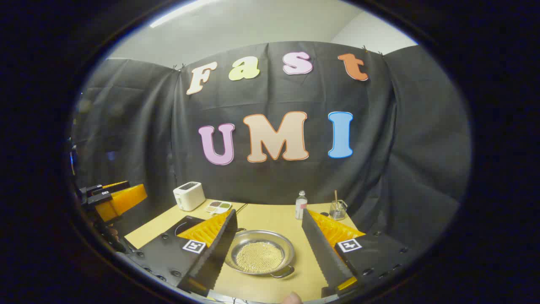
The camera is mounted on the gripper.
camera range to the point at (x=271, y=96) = 74.3 centimeters
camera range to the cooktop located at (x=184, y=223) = 46.9 centimeters
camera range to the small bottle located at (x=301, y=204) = 65.5 centimeters
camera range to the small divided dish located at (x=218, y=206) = 75.6 centimeters
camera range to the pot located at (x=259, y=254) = 41.0 centimeters
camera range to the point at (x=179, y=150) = 86.8 centimeters
